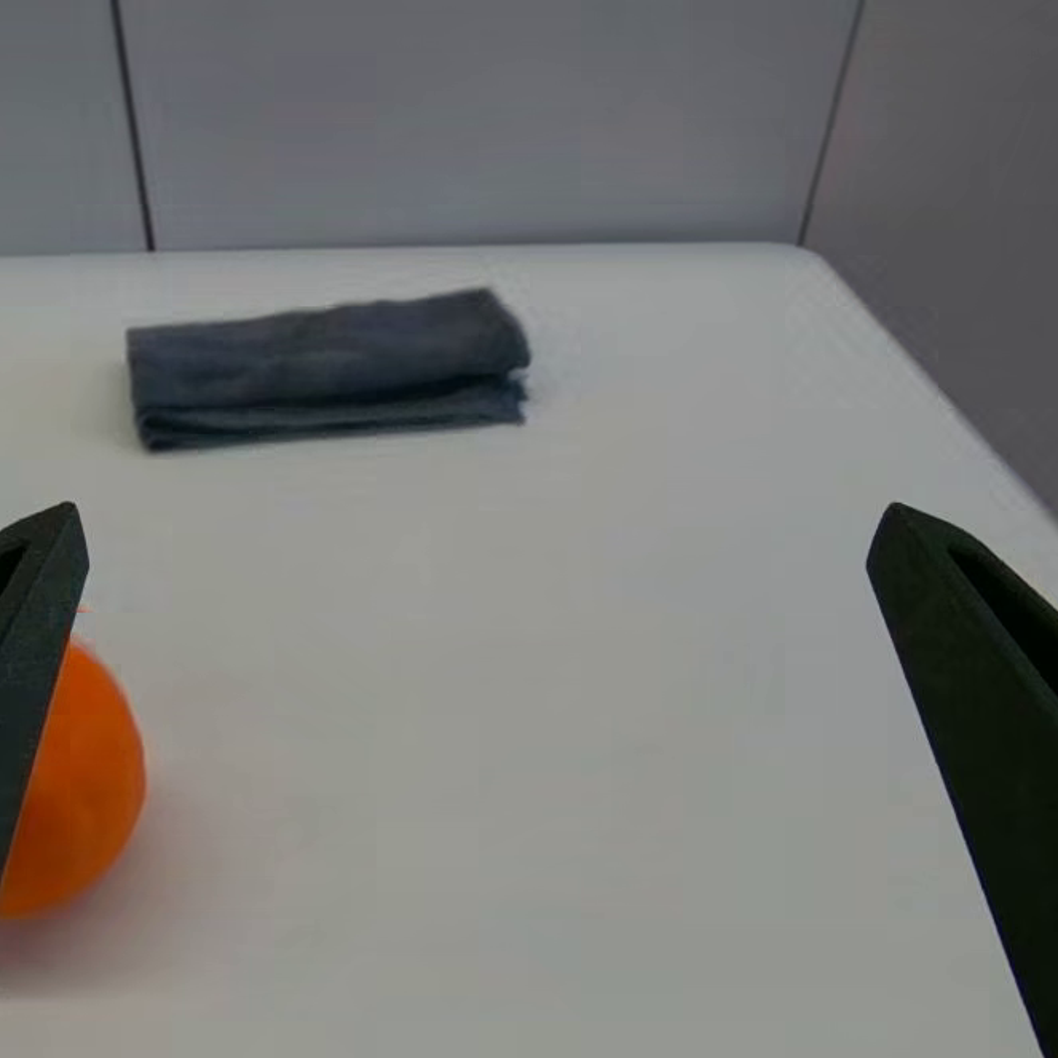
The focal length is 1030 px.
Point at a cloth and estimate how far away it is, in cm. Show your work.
Location: (409, 364)
Opposite edges: (132, 384), (529, 353)
Size in the image = √((529 - 132)² + (384 - 353)²) = 398 px
Real size ≈ 17.7 cm
Depth = focal length · real size / size in the image = 1030 · 17.7 / 398 = 45.8 cm
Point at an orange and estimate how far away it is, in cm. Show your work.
Location: (82, 800)
Opposite edges: (54, 905), (116, 681)
Size in the image = √((116 - 54)² + (905 - 681)²) = 232 px
Real size ≈ 5.6 cm
Depth = focal length · real size / size in the image = 1030 · 5.6 / 232 = 24.9 cm
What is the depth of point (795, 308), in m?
0.553
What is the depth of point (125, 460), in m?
0.443
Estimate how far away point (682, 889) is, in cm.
27.2
